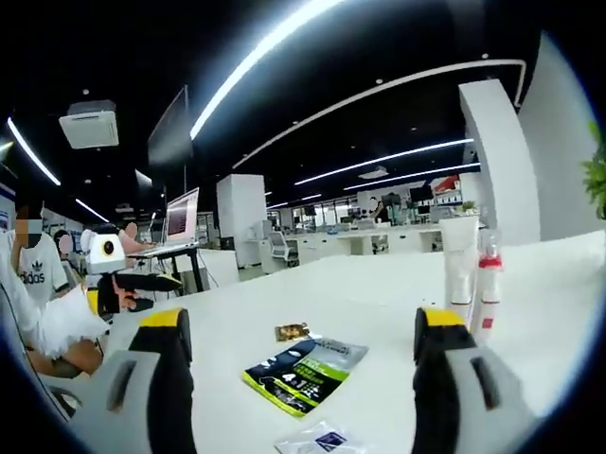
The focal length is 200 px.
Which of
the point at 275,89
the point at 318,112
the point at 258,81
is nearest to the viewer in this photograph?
the point at 258,81

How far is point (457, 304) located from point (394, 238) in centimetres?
219.0

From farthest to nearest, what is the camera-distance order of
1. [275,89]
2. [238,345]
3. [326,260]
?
[275,89]
[326,260]
[238,345]

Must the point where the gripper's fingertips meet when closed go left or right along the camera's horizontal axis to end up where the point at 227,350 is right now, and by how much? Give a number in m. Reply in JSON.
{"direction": "left", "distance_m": 0.142}

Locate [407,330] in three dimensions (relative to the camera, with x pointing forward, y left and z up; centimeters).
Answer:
(27.4, -18.2, -18.1)

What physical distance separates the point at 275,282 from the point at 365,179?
15.531 ft

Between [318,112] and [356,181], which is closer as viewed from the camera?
[318,112]

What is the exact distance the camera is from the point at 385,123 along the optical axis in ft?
9.982

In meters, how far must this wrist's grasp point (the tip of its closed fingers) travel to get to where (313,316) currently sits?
0.316

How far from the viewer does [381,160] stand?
15.026 feet

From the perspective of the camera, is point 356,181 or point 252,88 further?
point 356,181

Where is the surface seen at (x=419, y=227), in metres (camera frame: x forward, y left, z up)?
(2.276, -1.533, -0.025)

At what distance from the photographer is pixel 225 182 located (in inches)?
185.34

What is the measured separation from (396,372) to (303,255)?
3.005 m

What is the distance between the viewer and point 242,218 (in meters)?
4.549

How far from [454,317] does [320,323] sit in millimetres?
338

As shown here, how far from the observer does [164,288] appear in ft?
0.823

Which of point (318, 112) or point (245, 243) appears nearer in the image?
point (318, 112)

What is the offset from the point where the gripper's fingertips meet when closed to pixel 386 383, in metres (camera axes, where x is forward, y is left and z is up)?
(0.039, -0.090, -0.135)

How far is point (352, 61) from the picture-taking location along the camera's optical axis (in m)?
1.656

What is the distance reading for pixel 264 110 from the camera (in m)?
2.603

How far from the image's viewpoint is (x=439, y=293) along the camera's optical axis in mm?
374

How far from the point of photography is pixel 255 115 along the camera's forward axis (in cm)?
270.6

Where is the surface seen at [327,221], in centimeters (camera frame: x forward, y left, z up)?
(487.1, -61.2, 9.3)

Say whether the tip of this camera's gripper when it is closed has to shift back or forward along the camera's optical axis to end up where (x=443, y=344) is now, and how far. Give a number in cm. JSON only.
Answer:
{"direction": "back", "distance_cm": 7.3}

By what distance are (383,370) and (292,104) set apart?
306.4 cm

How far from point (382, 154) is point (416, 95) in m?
2.270
